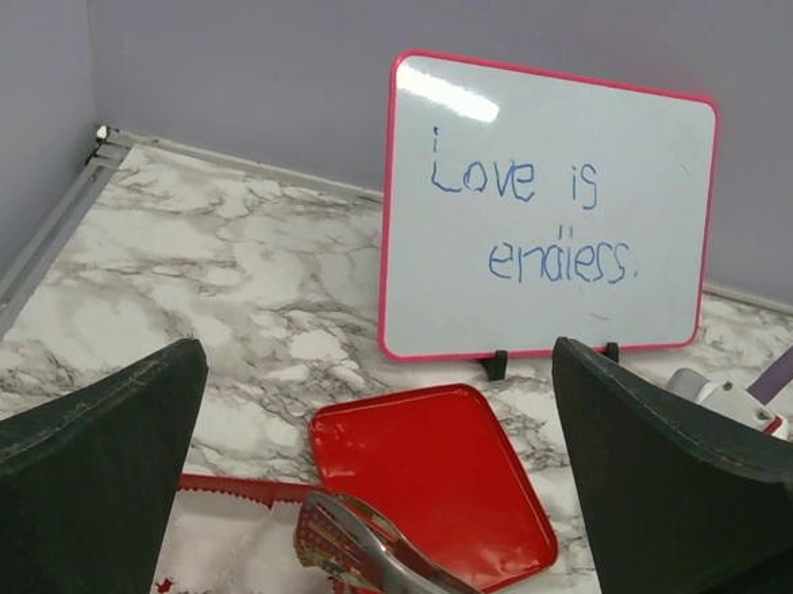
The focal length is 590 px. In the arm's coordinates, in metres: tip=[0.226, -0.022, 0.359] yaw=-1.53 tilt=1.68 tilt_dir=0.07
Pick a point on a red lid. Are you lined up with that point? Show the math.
Red lid: pixel (414, 451)
Where the gripper would land if lowered straight down: below the image
Error right in the image ≈ 0.126 m
Error up in the image ≈ 0.183 m
Image right, in the arm's axes = (cos(yaw), sin(yaw)) = (cos(-1.53), sin(-1.53)) = (0.041, -0.999)
Image up, in the arm's axes = (-sin(yaw), cos(yaw)) = (0.999, 0.041)
Move = error right * image right + error up * image up = 0.126 * (0.041, -0.999) + 0.183 * (0.999, 0.041) = (0.188, -0.118) m
Goal = tip + move = (0.226, -0.022) + (0.188, -0.118) = (0.414, -0.140) m
Distance to move = sqrt(0.188^2 + (-0.118)^2) = 0.222 m
Lined up (within 0.02 m)? 0.222 >= 0.02, so no
